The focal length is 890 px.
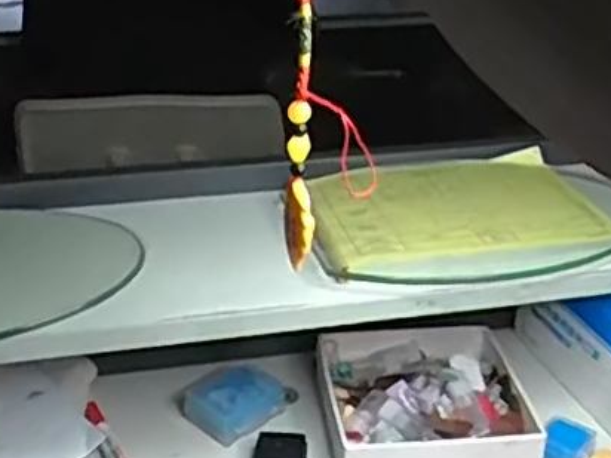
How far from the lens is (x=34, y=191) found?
582mm

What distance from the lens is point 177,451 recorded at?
59.6cm

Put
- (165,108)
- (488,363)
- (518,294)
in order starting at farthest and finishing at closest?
(165,108)
(488,363)
(518,294)

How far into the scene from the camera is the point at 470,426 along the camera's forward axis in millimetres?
566

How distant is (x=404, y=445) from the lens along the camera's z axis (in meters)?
0.544

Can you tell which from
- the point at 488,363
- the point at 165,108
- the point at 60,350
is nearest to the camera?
the point at 60,350

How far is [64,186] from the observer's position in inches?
23.14

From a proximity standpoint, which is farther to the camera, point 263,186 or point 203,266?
point 263,186

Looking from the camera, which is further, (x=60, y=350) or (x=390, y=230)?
(x=390, y=230)

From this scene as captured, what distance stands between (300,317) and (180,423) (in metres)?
0.173

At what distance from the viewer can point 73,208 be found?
57.5cm

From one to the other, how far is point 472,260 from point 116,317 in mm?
202

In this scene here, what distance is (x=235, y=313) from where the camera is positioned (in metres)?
0.475

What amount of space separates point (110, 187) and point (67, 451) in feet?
0.564

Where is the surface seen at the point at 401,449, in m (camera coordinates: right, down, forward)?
(0.058, 0.134, 0.545)

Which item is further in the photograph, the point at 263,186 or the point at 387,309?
the point at 263,186

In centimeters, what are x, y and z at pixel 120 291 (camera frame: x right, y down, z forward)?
(-10.4, 3.5, 50.2)

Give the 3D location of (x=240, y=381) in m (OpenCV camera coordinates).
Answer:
(-0.044, 0.104, 0.609)

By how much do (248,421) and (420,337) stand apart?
146 mm

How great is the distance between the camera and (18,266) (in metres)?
0.537

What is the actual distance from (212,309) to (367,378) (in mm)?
188

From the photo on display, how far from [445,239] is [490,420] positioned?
133 mm

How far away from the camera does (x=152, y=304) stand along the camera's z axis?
48.5cm
